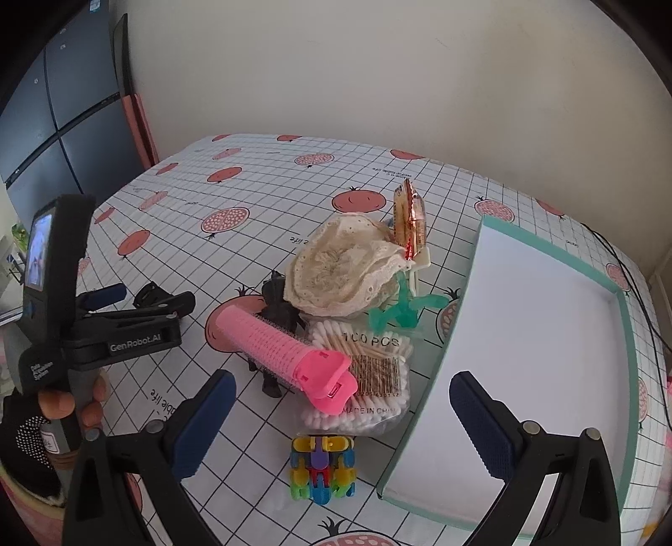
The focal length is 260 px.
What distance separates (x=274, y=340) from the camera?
0.141 meters

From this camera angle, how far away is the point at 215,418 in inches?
3.27

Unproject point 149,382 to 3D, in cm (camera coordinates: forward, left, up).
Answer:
(17.2, 16.7, -7.5)

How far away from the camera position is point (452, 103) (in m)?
0.352

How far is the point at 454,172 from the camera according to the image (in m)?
0.381

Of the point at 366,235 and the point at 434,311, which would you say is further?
the point at 434,311

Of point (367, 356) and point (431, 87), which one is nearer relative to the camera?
point (367, 356)

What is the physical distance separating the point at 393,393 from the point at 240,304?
15.5 cm

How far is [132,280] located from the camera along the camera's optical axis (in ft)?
0.831

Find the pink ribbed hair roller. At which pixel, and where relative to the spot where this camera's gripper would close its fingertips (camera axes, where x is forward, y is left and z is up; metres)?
(286, 351), offset (0.005, 0.030, 0.007)

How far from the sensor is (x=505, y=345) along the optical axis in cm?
18.2

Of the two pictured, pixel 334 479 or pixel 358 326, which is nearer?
pixel 334 479

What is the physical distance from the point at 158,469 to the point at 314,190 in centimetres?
35.8

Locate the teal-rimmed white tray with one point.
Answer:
(622, 319)

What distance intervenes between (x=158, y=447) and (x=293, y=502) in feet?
0.374

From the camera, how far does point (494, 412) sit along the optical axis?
0.070 metres

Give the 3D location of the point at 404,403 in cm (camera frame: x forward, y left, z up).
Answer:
(13.6, -3.6, -6.1)

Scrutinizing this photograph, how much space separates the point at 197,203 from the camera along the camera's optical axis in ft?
1.164

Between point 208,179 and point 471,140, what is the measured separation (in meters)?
0.509
